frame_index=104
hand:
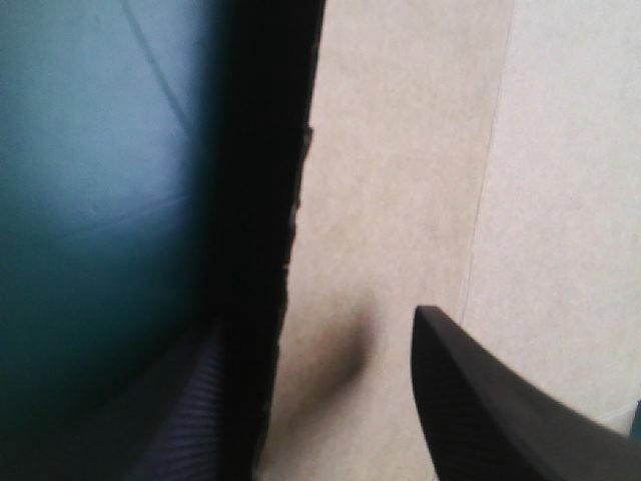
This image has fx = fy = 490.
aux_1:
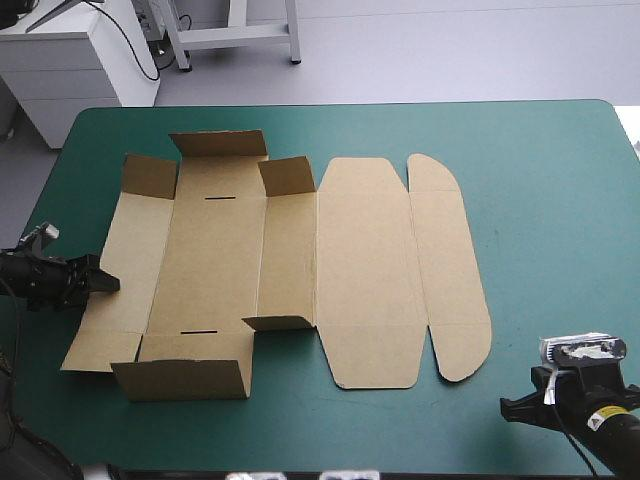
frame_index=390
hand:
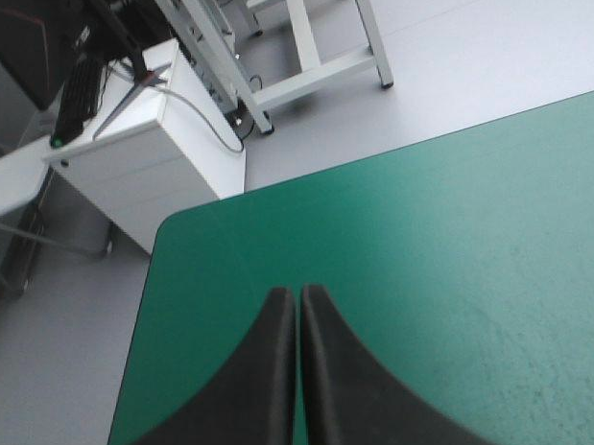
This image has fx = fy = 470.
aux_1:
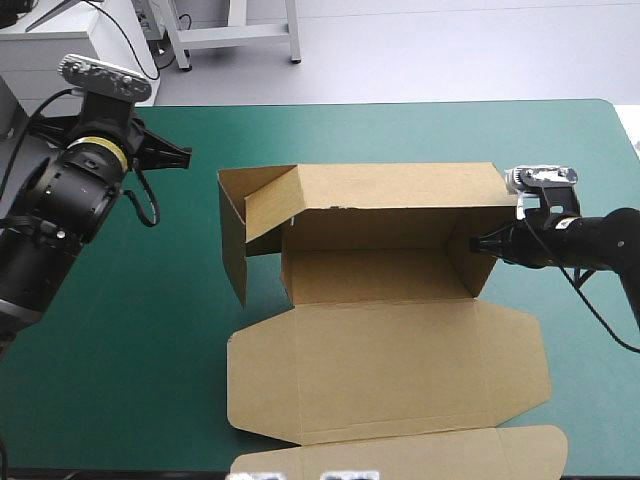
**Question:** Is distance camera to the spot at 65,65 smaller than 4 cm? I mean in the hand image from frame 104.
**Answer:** No.

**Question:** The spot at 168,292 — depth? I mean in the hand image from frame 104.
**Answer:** 11.9 cm.

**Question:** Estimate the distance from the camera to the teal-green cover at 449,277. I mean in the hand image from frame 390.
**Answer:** 47.6 cm.

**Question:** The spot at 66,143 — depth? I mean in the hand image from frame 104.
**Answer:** 10.1 cm.

